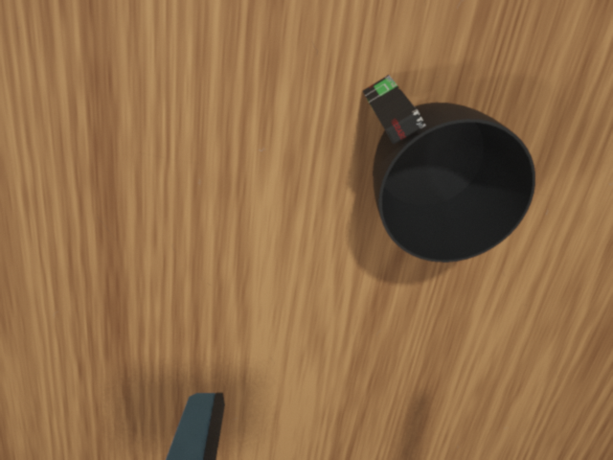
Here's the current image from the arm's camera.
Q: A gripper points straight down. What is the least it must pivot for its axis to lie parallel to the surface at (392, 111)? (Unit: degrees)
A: 0 deg
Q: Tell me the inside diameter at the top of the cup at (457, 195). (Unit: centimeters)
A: 6.1 cm
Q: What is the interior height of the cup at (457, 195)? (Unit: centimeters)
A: 4.0 cm
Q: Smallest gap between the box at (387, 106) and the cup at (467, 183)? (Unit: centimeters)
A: 0.4 cm
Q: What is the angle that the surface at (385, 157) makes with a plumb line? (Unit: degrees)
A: 3 deg
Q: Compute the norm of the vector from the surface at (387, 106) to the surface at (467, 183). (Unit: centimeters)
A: 7.2 cm
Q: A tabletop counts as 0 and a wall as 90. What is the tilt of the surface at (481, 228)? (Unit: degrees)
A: 85 deg
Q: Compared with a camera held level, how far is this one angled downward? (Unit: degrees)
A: 60 deg
